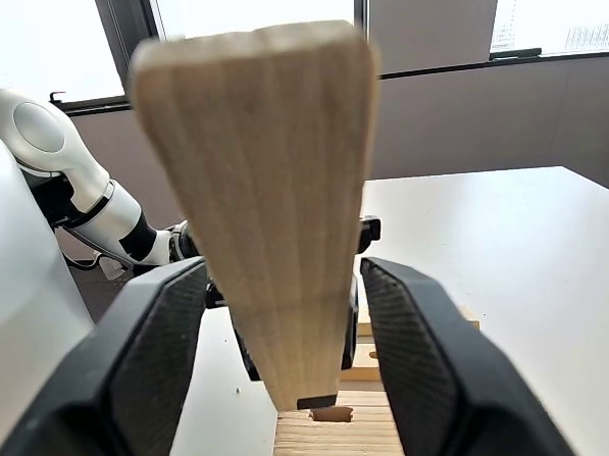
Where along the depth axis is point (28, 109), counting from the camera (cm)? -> 29.3 centimeters
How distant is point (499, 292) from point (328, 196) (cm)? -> 45.4 centimeters
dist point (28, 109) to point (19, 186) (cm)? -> 15.1 centimeters
